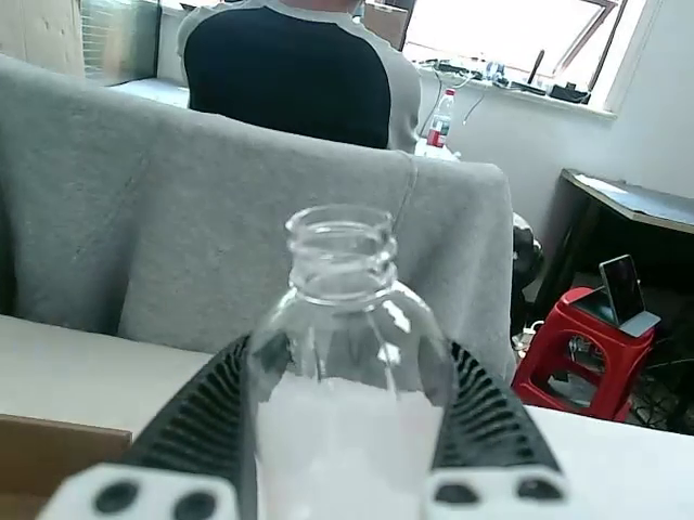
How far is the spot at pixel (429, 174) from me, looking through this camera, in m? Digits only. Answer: 0.455
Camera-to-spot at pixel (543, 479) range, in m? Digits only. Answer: 0.077
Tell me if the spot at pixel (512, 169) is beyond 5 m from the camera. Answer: No.
